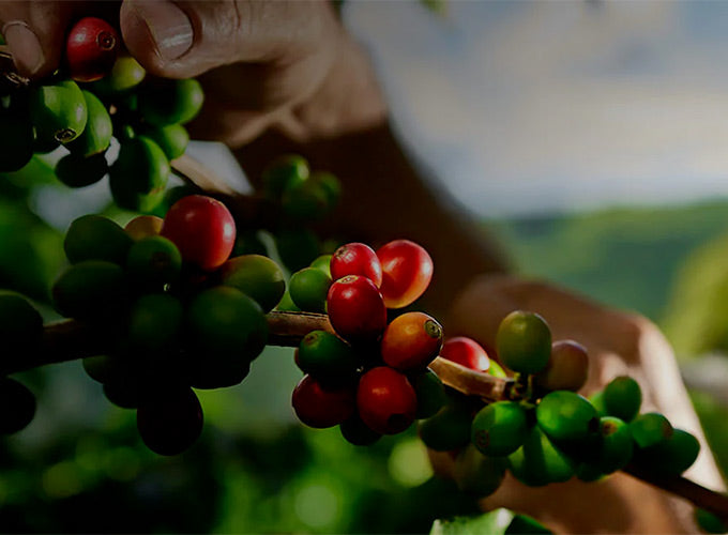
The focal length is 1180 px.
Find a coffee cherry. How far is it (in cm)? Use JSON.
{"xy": [139, 174], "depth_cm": 26.3}
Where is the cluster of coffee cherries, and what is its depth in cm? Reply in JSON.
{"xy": [552, 419], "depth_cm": 24.1}
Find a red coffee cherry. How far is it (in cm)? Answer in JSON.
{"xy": [200, 230], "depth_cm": 20.8}
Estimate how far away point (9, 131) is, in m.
0.244
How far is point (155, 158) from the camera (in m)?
0.263
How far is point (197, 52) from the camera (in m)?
0.277
